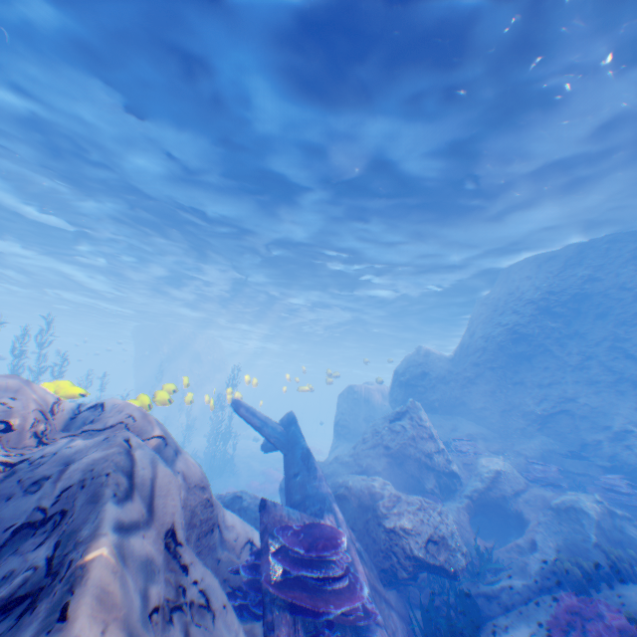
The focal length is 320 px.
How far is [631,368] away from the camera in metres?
12.7

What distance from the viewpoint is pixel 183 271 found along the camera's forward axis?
22.1m

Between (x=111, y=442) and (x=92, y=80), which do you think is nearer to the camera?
(x=111, y=442)

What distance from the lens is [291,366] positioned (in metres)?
66.4

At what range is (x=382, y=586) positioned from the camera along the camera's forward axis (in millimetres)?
7336

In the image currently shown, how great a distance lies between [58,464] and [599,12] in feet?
40.7

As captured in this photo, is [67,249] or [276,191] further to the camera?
[67,249]

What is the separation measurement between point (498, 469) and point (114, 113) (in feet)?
57.1

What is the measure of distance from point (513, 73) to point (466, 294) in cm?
1486

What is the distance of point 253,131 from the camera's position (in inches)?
404

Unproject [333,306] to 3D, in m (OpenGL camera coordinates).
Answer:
(1.27, 1.02, -26.12)

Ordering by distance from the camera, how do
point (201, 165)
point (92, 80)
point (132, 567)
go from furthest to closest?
point (201, 165) → point (92, 80) → point (132, 567)

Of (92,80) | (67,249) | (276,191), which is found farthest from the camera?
(67,249)

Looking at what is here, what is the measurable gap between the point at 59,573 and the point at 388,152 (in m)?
11.8

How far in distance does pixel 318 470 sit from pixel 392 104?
419 inches

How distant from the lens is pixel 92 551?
2.62m

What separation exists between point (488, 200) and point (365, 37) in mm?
7560

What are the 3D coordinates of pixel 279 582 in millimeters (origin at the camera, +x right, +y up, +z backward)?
(-607, -4080, -4918)

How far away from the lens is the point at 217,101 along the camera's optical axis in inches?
367

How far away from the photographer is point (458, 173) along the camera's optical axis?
11102 mm

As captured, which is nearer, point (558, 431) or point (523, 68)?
point (523, 68)

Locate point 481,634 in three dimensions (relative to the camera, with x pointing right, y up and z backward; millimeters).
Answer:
(3682, -7151, -7207)

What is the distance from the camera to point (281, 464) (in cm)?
2808
